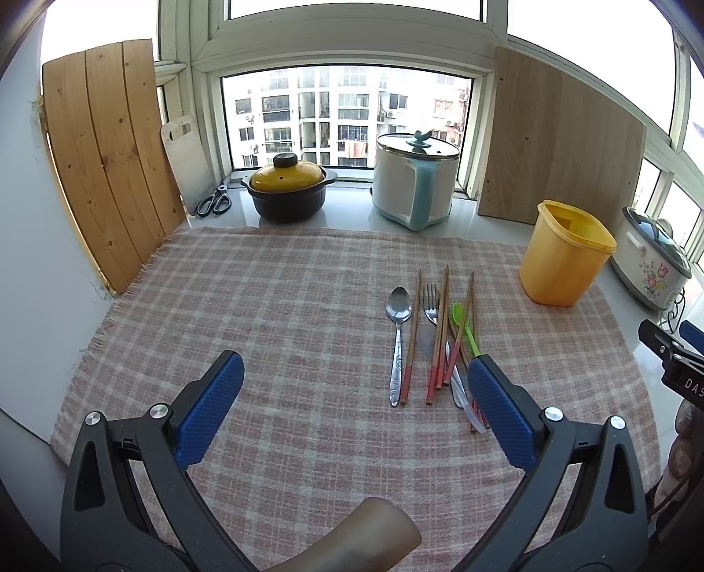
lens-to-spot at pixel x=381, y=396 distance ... 272 mm
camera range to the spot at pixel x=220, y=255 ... 440 mm
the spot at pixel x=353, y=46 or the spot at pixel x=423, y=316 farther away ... the spot at pixel x=353, y=46
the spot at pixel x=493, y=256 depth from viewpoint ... 455 mm
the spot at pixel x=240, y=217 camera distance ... 542 mm
